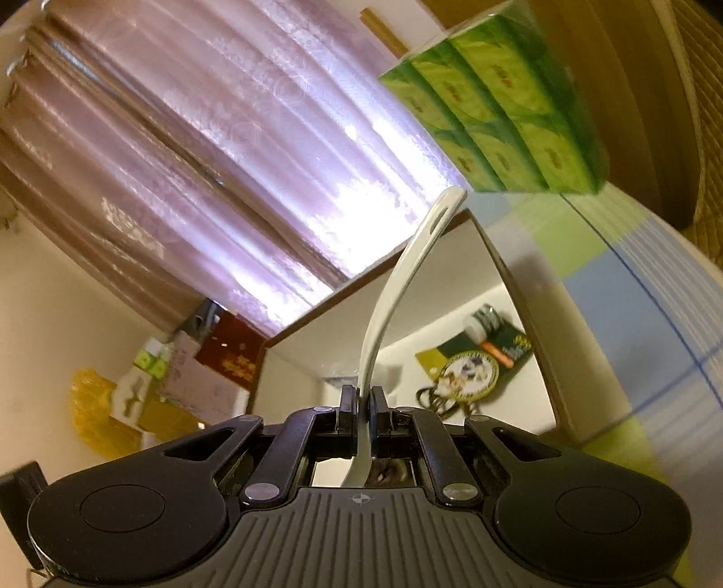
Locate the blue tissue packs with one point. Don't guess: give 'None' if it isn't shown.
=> None
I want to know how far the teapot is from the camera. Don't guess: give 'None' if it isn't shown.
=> None
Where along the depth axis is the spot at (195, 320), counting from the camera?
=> It's roughly 148.3 cm from the lens.
